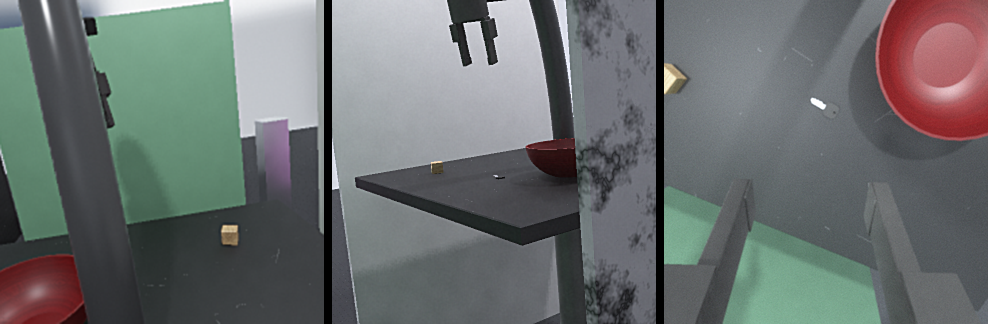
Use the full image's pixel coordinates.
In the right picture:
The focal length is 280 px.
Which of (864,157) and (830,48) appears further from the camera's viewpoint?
(864,157)

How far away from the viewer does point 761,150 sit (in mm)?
415

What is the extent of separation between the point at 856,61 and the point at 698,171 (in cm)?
28.9

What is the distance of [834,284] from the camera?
0.856 metres

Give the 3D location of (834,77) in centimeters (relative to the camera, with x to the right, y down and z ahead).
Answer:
(1.2, -11.6, 38.5)

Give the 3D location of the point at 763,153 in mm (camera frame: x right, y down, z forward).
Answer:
(-96, -14, 416)

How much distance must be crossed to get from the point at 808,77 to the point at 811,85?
0.012m

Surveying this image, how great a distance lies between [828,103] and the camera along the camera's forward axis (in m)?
0.391

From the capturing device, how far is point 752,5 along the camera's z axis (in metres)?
0.362

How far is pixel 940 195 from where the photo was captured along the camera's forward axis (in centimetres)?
42.8

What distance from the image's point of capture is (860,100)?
0.393 metres

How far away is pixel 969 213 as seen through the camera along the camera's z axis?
1.428 feet

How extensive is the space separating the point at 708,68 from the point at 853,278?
79.3 centimetres

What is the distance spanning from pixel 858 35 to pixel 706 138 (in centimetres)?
26.3

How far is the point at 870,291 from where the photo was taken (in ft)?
2.954
